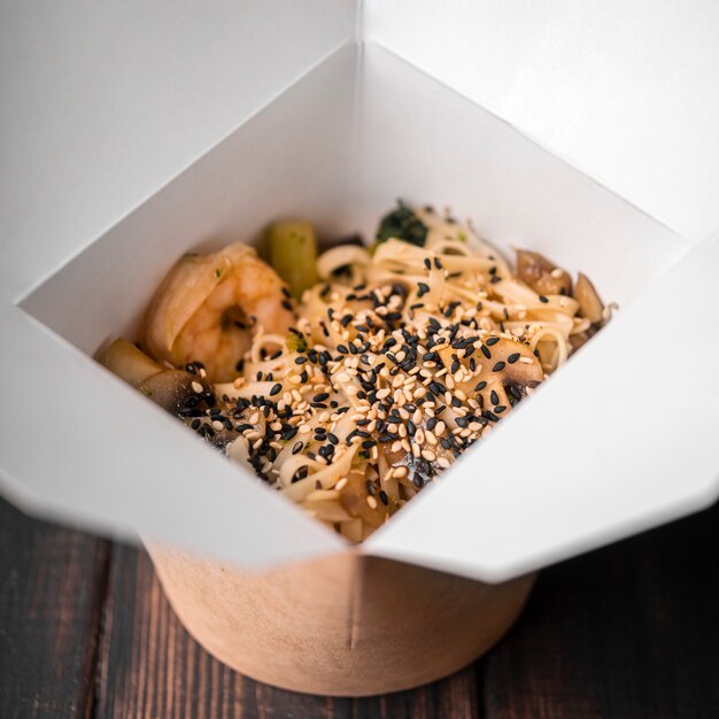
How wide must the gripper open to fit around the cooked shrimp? 1.3 in
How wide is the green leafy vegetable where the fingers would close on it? 0.5 in
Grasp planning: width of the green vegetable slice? 0.5 in
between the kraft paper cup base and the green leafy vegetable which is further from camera the green leafy vegetable
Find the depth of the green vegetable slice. 13.6 in
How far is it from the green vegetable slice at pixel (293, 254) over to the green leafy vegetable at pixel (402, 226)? 1.1 in
